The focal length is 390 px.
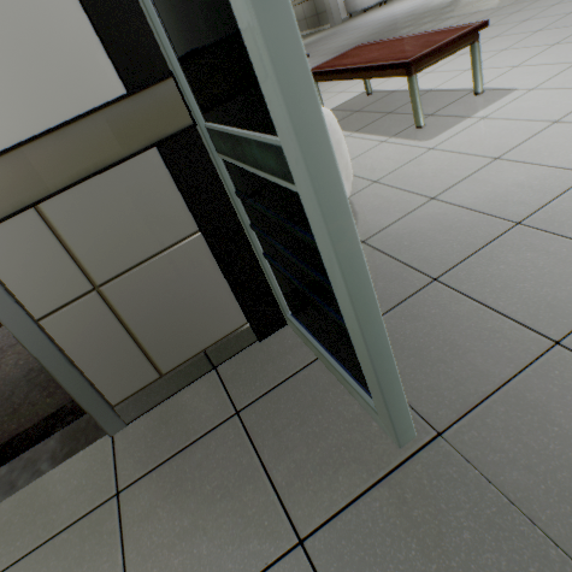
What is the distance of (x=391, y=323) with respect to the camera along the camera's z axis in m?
1.62

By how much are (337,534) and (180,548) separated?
48 cm

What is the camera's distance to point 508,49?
12.6 ft

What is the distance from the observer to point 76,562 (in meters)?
1.28

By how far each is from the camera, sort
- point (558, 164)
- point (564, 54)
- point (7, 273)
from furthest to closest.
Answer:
point (564, 54), point (558, 164), point (7, 273)

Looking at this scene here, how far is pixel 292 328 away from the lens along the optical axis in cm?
176

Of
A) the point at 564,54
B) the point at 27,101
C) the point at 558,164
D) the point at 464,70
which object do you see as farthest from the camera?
the point at 464,70

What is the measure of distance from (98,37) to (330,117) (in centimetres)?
135

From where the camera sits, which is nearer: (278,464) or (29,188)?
(29,188)

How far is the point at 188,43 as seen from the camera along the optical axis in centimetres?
95

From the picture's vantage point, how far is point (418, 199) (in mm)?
2266

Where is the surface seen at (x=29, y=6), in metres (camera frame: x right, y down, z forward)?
(-0.71, -0.77, 0.94)

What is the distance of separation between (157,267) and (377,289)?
3.20ft

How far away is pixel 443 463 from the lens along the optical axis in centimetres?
117

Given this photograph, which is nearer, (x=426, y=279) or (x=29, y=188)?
(x=29, y=188)

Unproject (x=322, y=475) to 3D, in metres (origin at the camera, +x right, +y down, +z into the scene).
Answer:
(0.10, 0.57, 1.25)

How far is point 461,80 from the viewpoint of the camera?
3.63 m

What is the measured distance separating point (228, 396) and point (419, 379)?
0.73 metres

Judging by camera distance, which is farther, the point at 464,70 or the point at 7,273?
the point at 464,70

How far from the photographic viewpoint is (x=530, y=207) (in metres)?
1.89

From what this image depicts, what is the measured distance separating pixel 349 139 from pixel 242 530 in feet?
10.2

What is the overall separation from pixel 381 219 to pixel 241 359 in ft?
3.73

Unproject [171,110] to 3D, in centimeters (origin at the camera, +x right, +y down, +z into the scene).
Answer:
(-37, -57, 118)
